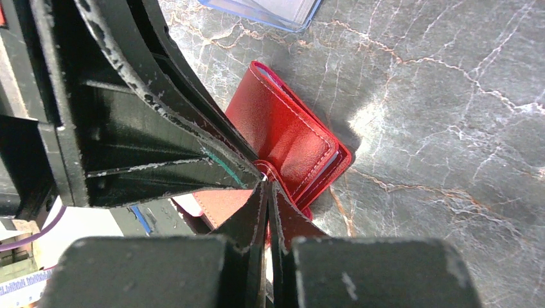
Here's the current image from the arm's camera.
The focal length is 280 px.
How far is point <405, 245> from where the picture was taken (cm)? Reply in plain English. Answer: Estimated at 3.3 cm.
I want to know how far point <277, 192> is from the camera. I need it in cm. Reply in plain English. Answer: Its depth is about 12.2 cm.
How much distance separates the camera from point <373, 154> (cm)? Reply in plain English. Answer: About 13.2 cm.
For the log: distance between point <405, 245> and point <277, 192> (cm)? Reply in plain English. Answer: About 8.9 cm, straight-line.
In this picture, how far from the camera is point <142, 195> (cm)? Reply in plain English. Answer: 12.8 cm from the camera.
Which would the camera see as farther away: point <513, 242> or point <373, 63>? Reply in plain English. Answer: Point <373, 63> lies farther out.
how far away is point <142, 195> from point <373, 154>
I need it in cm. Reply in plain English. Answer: About 10.9 cm, straight-line.
